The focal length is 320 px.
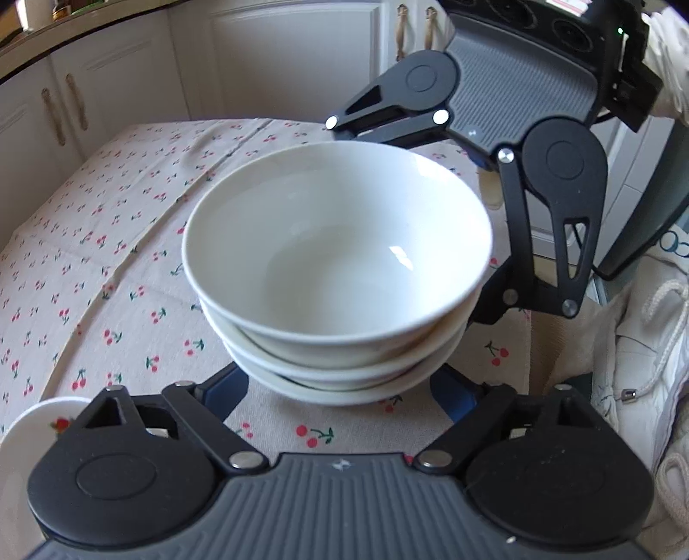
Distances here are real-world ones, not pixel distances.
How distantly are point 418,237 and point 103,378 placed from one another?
20.7 cm

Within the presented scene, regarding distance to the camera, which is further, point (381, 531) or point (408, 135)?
point (408, 135)

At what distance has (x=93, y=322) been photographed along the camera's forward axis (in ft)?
0.61

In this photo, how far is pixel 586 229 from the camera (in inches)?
4.08

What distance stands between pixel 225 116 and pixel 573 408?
95.6 centimetres

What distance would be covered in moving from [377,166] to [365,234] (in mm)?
33

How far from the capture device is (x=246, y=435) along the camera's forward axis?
0.477 ft

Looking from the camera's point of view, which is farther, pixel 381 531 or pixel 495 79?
pixel 495 79

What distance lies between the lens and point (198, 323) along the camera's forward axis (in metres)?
0.19

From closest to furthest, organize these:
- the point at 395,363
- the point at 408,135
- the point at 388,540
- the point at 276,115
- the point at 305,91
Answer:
the point at 388,540 < the point at 395,363 < the point at 408,135 < the point at 305,91 < the point at 276,115

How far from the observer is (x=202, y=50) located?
1.993 ft

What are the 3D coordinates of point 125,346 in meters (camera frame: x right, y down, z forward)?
(-0.143, 0.038, 0.175)

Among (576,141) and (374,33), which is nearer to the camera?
(576,141)

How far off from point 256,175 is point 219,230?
31mm

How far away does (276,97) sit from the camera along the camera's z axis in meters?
0.70

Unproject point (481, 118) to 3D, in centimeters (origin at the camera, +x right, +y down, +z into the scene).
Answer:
(6.6, -8.0, 12.6)

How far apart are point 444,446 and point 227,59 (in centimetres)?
89.3

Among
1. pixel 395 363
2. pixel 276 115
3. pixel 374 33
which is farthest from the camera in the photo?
pixel 276 115

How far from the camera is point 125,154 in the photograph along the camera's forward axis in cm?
35.3

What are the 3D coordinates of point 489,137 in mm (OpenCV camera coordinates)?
(68, -70, 125)

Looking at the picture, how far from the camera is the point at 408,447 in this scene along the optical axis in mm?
140

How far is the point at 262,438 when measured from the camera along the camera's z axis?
145 mm

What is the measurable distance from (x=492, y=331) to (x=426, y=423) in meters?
0.07
